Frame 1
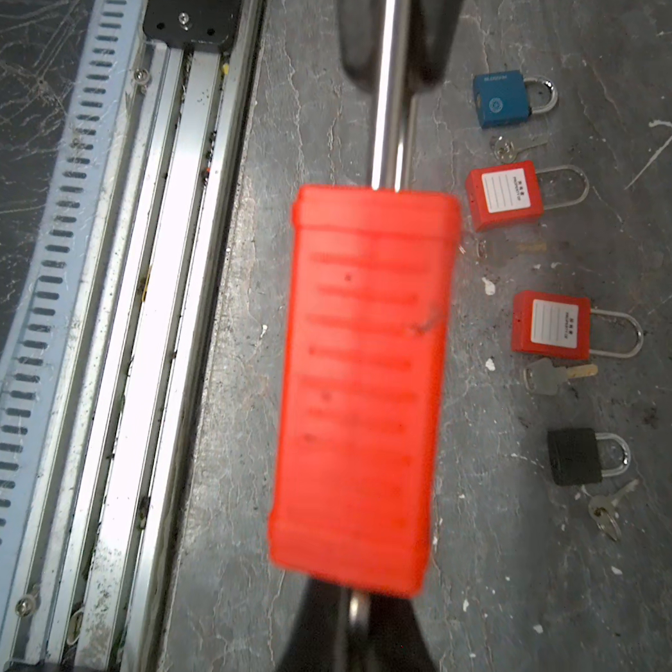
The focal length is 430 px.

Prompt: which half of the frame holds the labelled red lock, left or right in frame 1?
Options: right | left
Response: right

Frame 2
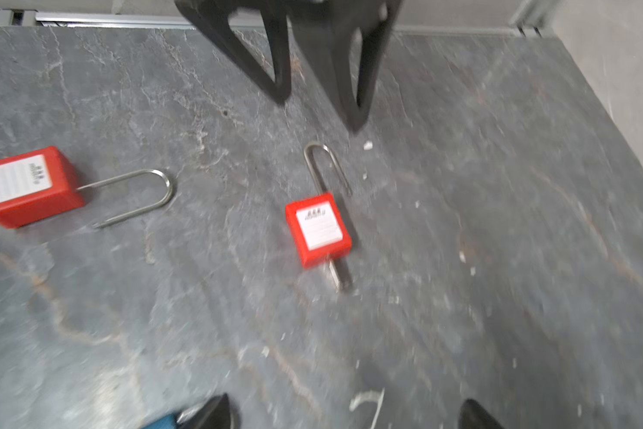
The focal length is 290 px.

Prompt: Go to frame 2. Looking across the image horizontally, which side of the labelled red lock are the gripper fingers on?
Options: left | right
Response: right

